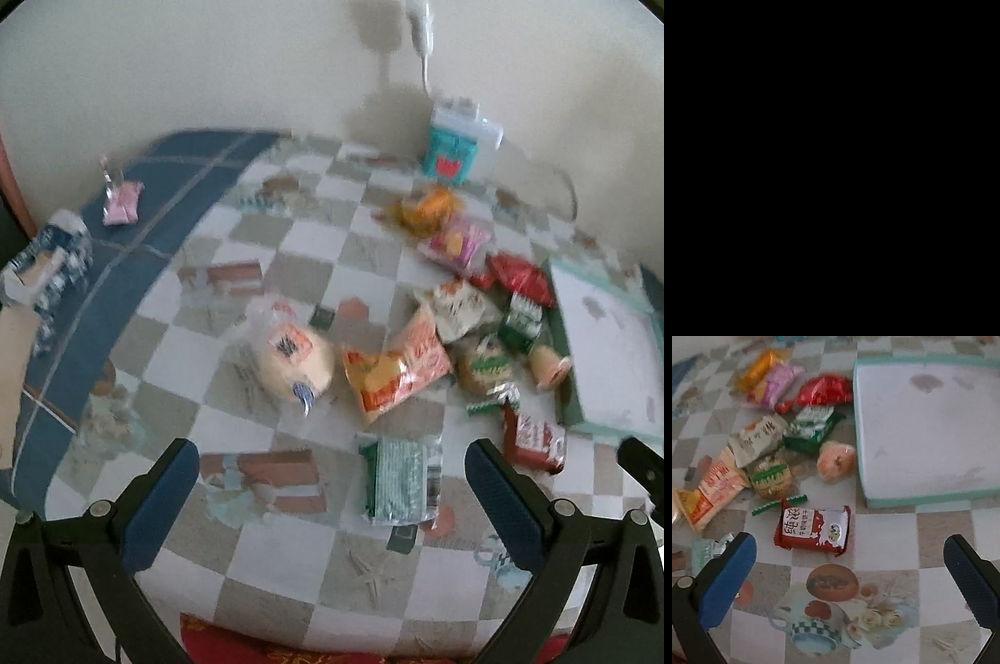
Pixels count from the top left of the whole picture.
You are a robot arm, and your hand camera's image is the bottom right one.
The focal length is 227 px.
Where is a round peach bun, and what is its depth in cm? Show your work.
Pixel: (836, 462)
Opposite edges: (816, 461), (856, 461)
Apparent size = 856 − 816 = 40 px
Actual size ≈ 4.5 cm
Distance = focal length × actual size / apparent size = 227 × 4.5 / 40 = 25.5 cm
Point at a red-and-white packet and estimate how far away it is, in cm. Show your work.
Pixel: (815, 528)
Opposite edges: (809, 549), (814, 509)
Apparent size = √((814 − 809)² + (549 − 509)²) = 40 px
Actual size ≈ 4.0 cm
Distance = focal length × actual size / apparent size = 227 × 4.0 / 40 = 22.7 cm
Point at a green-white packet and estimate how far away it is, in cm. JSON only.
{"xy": [812, 429], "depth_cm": 26.1}
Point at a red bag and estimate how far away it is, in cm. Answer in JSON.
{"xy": [824, 389], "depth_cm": 30.4}
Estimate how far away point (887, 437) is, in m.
0.283
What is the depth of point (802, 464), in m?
0.281
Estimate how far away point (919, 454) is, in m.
0.267
